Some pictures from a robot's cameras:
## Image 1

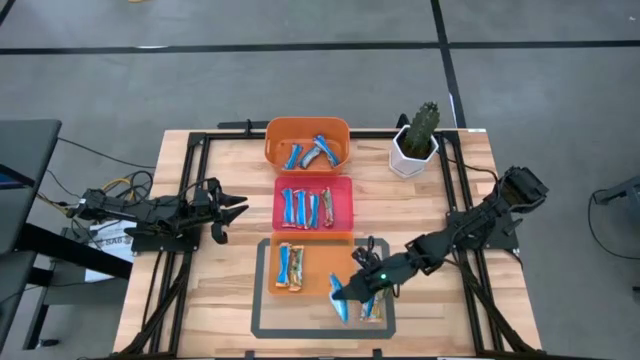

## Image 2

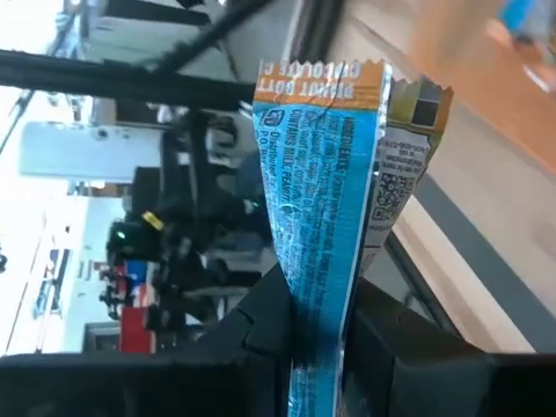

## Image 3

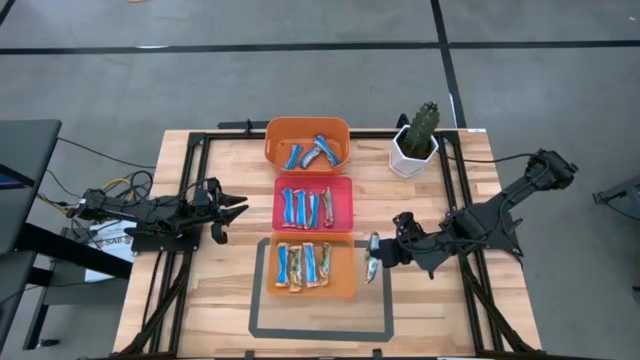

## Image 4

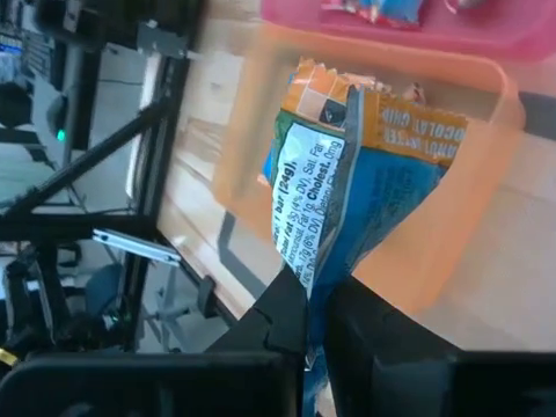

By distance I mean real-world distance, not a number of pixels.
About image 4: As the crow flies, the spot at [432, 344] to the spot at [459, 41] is 28.6 centimeters.
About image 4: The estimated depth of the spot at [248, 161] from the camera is 47.4 centimeters.
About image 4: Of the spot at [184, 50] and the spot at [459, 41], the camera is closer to the spot at [459, 41].
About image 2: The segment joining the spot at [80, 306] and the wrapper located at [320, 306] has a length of 520.9 centimeters.
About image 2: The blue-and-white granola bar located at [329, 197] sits 7.3 centimeters from the camera.
